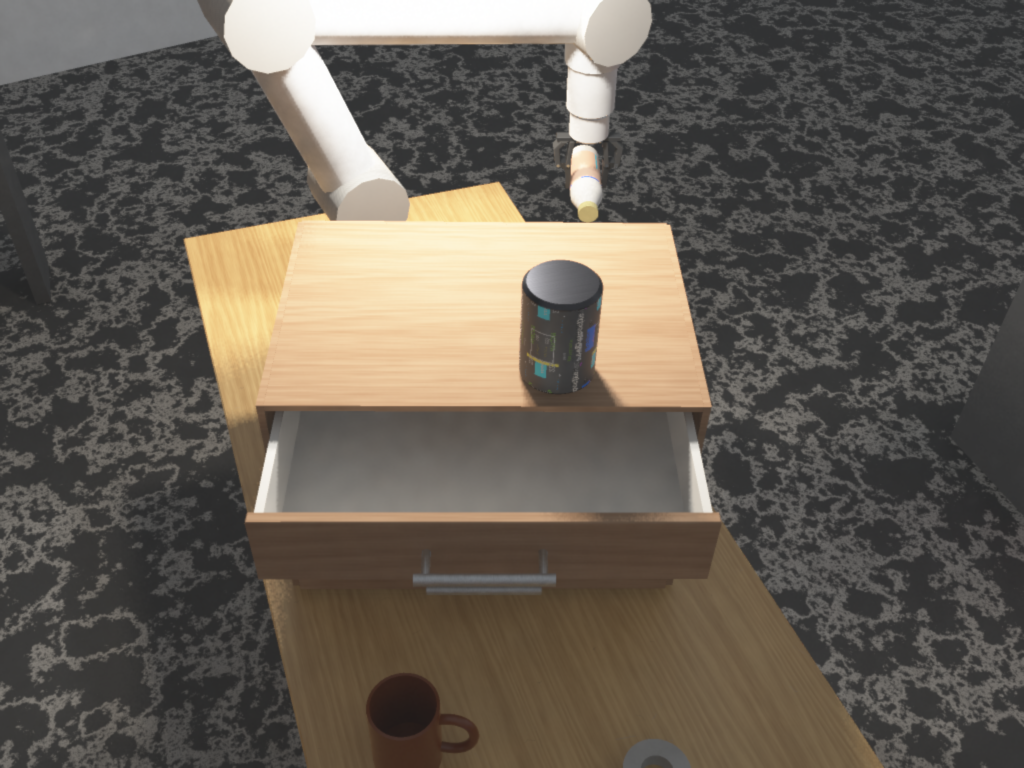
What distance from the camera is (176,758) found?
1674mm

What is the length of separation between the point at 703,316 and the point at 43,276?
1.62 m

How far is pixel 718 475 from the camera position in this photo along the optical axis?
215.5cm

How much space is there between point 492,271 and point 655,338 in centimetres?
19.8

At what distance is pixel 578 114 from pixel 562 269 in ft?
1.97

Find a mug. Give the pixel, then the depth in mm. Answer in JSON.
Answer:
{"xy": [409, 716], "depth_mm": 1016}

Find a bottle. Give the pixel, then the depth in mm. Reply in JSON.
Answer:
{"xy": [585, 182], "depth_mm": 1545}

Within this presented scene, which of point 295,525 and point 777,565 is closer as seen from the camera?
point 295,525

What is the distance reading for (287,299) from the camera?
3.500 ft

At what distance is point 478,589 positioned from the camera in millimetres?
1083

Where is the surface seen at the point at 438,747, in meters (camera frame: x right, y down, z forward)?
(-0.070, 0.346, 0.970)

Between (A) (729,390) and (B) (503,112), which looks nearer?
(A) (729,390)

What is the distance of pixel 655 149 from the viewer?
3.12 m

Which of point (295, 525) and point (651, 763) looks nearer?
point (295, 525)

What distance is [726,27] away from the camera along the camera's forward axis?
3.77m

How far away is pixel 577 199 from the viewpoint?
5.060ft

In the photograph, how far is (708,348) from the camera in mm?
2451

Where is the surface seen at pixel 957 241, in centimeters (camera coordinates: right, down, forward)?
(122.5, -39.2, 280.1)

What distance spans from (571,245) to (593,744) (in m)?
0.53
